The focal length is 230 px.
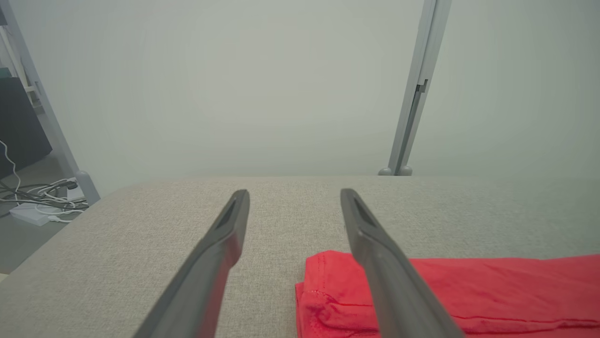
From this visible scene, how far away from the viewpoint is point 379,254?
70 mm

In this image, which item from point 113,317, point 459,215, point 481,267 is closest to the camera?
point 113,317

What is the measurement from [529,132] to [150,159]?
1183 millimetres

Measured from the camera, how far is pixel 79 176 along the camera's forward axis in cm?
69.4

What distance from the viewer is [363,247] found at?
77mm

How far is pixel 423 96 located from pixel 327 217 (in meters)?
0.536

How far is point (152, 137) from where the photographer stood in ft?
2.124

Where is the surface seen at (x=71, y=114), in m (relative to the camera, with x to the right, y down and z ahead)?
(-0.625, -0.150, 0.603)

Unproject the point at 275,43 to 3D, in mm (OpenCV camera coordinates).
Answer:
(-59, -307, 566)

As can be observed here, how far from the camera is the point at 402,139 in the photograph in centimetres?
69.6

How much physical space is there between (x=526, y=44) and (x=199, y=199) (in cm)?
88.9

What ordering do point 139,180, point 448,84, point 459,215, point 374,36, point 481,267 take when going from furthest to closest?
point 139,180, point 448,84, point 374,36, point 459,215, point 481,267

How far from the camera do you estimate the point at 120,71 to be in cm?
56.7

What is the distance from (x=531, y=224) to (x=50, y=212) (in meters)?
1.497

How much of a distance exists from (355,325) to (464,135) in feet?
2.445

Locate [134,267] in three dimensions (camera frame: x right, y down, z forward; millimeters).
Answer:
(-172, 102, 228)

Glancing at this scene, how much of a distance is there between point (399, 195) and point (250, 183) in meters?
0.242

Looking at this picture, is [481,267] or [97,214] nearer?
[481,267]

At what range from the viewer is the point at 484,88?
0.638m

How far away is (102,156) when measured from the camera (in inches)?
26.22

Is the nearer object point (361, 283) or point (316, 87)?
point (361, 283)

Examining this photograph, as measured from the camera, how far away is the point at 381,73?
609mm

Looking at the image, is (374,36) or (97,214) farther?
(374,36)
